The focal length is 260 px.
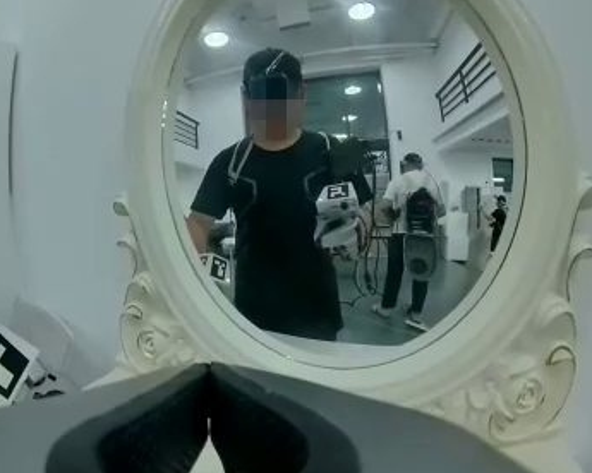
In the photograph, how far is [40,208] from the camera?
19.47 inches

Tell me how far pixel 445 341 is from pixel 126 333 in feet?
1.522

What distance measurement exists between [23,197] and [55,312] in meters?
0.414

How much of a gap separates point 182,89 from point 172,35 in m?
0.084

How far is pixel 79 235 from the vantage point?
438 millimetres

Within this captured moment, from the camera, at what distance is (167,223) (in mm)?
328

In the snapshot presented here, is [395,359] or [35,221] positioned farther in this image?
[35,221]

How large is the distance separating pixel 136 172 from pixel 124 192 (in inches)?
1.68

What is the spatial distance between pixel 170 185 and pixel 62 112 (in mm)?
449

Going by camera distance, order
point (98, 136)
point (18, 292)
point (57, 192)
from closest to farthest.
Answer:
point (98, 136) < point (57, 192) < point (18, 292)

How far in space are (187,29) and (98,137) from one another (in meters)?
0.275

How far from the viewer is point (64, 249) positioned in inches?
18.41

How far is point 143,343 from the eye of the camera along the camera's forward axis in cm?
33.0

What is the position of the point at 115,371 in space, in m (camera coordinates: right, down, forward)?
(-0.335, 0.273, 0.387)

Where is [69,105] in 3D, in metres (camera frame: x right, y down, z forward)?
(-0.504, -0.324, 0.413)

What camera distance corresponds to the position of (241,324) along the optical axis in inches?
13.91

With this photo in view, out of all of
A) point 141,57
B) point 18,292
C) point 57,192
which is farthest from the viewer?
point 18,292

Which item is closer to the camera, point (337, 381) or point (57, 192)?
point (337, 381)

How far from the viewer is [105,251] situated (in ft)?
1.358

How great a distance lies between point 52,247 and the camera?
488mm

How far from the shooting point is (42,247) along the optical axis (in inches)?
20.01

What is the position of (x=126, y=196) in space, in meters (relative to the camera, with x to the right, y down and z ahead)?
(-0.245, -0.062, 0.321)

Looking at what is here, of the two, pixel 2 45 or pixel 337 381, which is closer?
pixel 337 381
